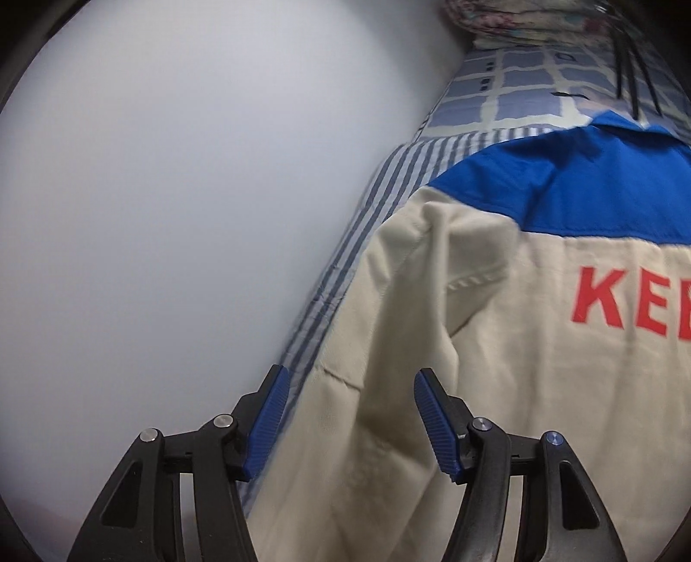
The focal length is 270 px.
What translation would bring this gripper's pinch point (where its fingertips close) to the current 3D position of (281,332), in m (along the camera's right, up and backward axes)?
(-0.094, -0.012, -0.259)

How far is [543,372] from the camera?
5.86 inches

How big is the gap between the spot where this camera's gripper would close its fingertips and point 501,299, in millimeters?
148

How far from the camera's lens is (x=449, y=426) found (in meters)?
0.075

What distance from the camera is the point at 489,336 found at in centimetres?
18.6

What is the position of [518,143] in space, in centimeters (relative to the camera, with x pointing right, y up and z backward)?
(20.9, 18.7, -22.7)

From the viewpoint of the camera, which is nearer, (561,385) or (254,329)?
(561,385)

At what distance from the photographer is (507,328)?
0.181m

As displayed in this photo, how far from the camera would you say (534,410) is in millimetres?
141

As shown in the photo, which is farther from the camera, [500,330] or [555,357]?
[500,330]

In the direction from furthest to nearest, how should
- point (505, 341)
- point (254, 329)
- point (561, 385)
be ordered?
1. point (254, 329)
2. point (505, 341)
3. point (561, 385)

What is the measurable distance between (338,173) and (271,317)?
9.66 inches

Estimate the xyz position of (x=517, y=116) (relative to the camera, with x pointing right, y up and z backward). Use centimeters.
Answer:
(26.1, 27.5, -26.6)

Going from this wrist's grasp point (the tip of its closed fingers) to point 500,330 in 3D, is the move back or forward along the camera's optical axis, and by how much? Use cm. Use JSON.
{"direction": "forward", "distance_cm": 5.4}

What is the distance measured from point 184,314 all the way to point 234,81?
316mm

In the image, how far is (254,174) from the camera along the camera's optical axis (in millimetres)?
309

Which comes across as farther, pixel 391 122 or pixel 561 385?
pixel 391 122

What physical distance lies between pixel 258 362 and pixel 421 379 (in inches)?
12.65

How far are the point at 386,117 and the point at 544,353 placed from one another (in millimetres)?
472

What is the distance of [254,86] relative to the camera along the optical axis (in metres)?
0.262

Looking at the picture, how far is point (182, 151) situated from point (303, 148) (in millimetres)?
173

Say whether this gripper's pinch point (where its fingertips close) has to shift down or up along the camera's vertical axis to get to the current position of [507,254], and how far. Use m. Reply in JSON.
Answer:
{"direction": "up", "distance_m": 0.074}

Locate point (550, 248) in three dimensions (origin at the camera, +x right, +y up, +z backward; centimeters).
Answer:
(18.3, 4.5, -18.1)

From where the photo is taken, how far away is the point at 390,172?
364 millimetres

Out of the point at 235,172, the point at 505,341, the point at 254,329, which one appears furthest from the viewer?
the point at 254,329

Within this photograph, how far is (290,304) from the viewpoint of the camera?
0.389 m

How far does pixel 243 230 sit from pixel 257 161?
9.5cm
